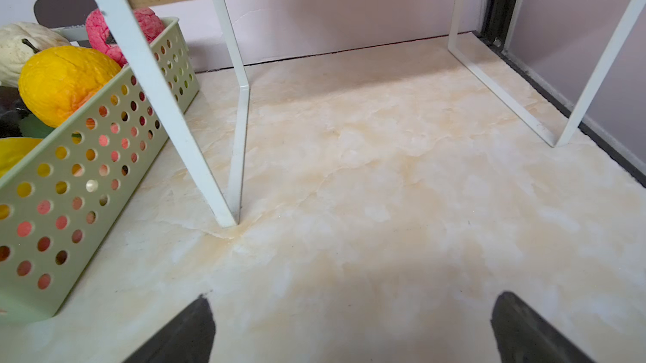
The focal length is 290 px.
**Question:** To put the yellow fruit @ x=65, y=73 dead centre, is aiming the camera a bit more to the right the correct fix?
**Answer:** No

**Question:** When the pale green lattice basket @ x=22, y=257 is dragged toward the photo's centre, which side of it trails, left or right?
**Answer:** Left

